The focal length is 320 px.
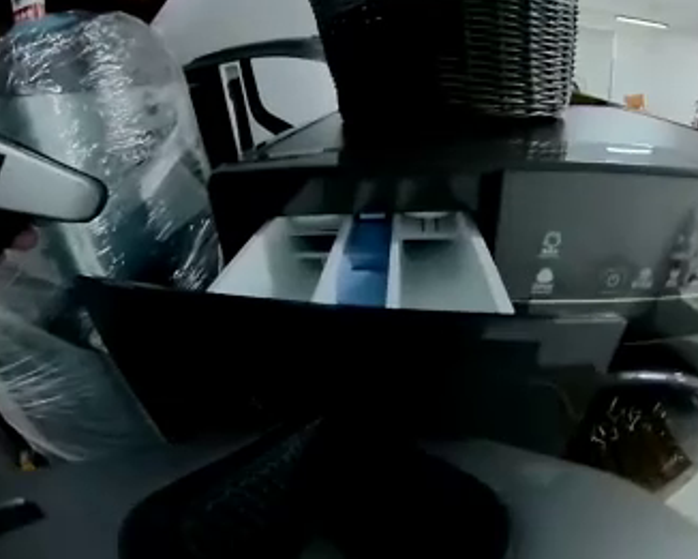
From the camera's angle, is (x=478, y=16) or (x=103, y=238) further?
(x=103, y=238)

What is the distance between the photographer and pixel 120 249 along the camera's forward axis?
1.408 ft

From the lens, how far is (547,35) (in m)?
0.26

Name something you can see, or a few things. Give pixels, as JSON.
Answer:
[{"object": "white detergent drawer", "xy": [367, 258]}, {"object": "large plastic-wrapped water bottle", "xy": [76, 127]}, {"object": "dark washing machine", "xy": [647, 253]}]

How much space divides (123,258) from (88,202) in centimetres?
37.2

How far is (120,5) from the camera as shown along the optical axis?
960 mm

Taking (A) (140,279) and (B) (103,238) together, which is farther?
(A) (140,279)

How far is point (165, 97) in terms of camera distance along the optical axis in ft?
1.61

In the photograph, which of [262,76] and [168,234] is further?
[262,76]

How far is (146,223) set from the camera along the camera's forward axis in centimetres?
46.6

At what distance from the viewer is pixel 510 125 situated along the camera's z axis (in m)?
0.29

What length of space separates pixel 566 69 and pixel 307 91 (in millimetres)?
857

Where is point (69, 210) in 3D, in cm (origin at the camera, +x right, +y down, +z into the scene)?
(-14.2, -3.3, 12.9)

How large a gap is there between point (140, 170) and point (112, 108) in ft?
0.35

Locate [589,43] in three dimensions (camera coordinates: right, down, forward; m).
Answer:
(3.643, -3.389, 3.444)

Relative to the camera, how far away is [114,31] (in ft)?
1.16

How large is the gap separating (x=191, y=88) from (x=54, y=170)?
3.512 feet

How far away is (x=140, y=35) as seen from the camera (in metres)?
0.41
